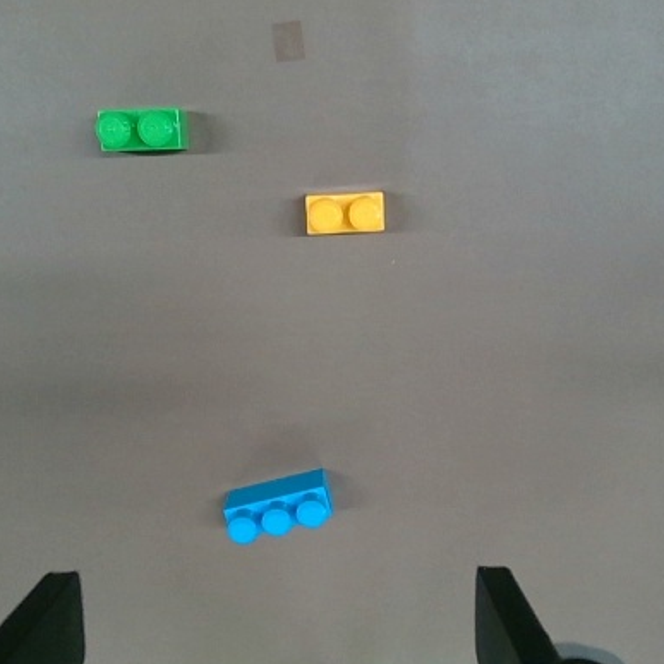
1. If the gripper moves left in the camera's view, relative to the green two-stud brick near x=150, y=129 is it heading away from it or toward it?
toward it
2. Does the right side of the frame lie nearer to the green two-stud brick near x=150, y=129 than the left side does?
no
